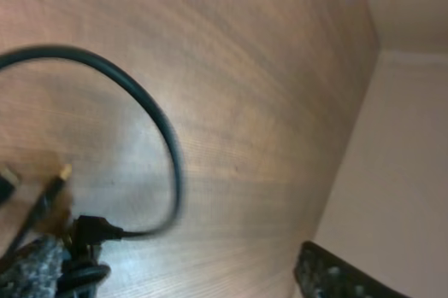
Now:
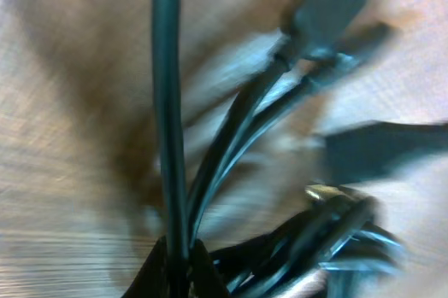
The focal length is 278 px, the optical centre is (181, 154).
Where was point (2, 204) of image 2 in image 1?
out of view
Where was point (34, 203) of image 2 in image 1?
out of view
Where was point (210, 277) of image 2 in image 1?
on the gripper
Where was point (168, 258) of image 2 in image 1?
on the gripper
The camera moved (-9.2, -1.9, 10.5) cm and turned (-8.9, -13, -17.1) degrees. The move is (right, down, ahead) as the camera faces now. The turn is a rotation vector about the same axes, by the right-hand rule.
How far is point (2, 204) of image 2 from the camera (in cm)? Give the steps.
In image 1: out of view, so can't triangulate
Estimated depth ≈ 7.5 cm
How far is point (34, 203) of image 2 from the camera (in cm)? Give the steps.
In image 1: out of view, so can't triangulate
Estimated depth ≈ 7.9 cm
